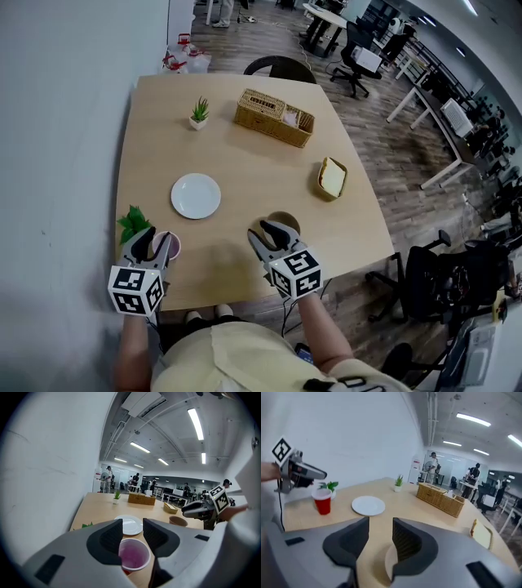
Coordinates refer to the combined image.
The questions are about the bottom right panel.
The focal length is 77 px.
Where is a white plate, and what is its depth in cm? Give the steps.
Pixel: (368, 504)
Edge pixels: (351, 505), (384, 505)
Size in pixels = 384 - 351 = 33 px
True size ~ 15.7 cm
Distance from the camera = focal length * true size / size in pixels = 77 * 15.7 / 33 = 36.6 cm
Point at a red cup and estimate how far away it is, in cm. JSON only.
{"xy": [322, 502], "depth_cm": 22.1}
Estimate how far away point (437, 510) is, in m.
0.369
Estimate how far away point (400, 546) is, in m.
0.082
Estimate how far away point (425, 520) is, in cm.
28.9
